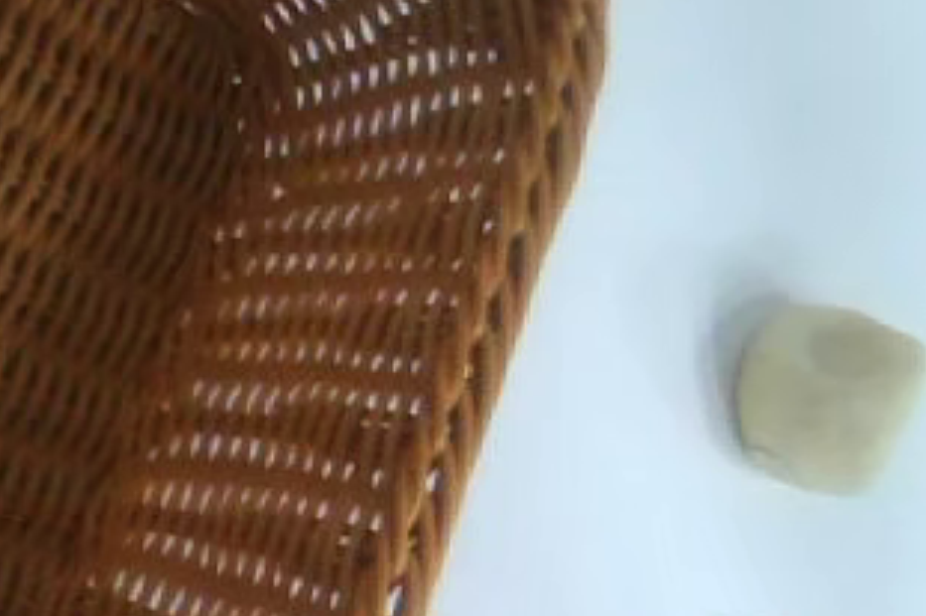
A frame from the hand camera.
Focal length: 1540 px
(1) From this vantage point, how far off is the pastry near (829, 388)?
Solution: 48 centimetres
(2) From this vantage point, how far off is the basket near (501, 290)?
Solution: 29 centimetres
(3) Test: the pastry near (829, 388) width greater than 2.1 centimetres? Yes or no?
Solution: Yes
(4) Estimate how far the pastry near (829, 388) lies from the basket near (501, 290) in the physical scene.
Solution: 23 centimetres
